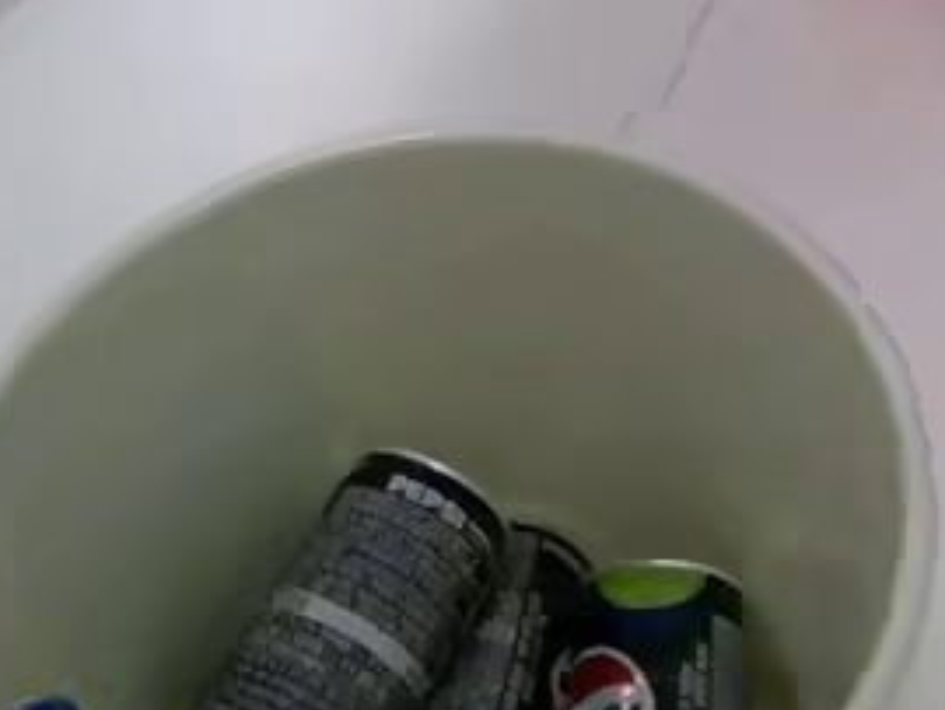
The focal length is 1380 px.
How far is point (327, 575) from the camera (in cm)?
36.7
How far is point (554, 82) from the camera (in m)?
0.704
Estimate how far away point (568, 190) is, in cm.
35.4
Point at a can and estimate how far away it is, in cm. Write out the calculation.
Location: (393, 571)
Endpoints: (268, 606), (421, 705)
Size in pixels = √((421 − 268)² + (705 − 606)²) = 182 px
Actual size ≈ 4.8 cm
Distance from the camera = focal length × actual size / size in pixels = 1380 × 4.8 / 182 = 36.4 cm
